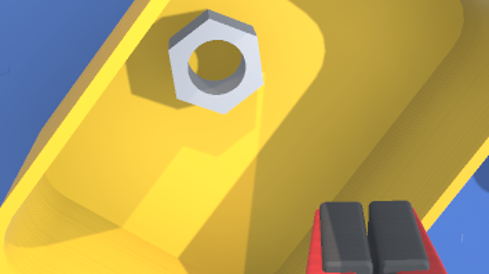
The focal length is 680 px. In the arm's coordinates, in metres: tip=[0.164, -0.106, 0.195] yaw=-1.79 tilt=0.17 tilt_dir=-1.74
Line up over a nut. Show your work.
Nut: pixel (221, 88)
Where the gripper would land: (263, 40)
Error right in the picture ≈ -0.018 m
Error up in the picture ≈ -0.015 m
Picture right, in the arm's axes = (cos(yaw), sin(yaw)) = (cos(-1.79), sin(-1.79)) = (-0.217, -0.976)
Picture up, in the arm's axes = (-sin(yaw), cos(yaw)) = (0.976, -0.217)
Move = error right × picture right + error up × picture up = -0.018 × (-0.217, -0.976) + (-0.015) × (0.976, -0.217) = (-0.011, 0.021) m
New position = tip + move = (0.164, -0.106) + (-0.011, 0.021) = (0.153, -0.085) m
Length of the move = √((-0.011)² + 0.021²) = 0.024 m
Lined up before the move (within 0.02 m)? 0.024 ≥ 0.02, so no
